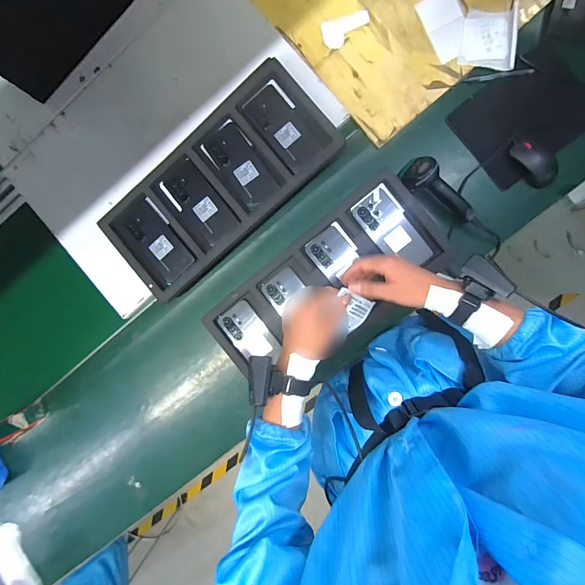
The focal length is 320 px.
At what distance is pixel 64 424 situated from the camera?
0.823 meters

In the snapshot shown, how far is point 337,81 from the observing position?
700mm

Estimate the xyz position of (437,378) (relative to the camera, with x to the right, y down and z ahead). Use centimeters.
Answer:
(21.0, 12.4, 46.2)

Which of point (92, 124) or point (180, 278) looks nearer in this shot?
point (180, 278)

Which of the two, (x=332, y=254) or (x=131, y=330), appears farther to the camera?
(x=131, y=330)

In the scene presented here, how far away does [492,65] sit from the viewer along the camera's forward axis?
2.212 feet

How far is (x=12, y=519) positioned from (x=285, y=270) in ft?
3.275

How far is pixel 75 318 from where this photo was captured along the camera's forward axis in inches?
48.68

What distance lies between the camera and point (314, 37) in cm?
70.6

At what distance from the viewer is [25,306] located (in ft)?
3.726

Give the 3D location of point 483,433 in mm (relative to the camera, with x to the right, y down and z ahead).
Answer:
(180, 132, 301)

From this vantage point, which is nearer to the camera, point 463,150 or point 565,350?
point 565,350

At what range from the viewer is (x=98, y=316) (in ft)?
4.144

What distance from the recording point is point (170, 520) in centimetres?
157.8

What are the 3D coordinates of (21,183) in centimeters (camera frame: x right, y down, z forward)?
(-65.5, -26.2, 77.2)

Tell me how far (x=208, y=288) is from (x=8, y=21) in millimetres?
626

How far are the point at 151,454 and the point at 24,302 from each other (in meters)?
0.777

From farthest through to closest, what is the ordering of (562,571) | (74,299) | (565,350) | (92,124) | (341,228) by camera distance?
(74,299) > (92,124) > (341,228) > (565,350) > (562,571)

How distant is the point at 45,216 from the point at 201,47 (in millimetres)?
540

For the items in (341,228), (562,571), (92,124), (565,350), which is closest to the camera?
(562,571)

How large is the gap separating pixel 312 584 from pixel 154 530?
1706 mm

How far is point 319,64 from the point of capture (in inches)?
27.72

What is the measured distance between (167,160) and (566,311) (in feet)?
5.694
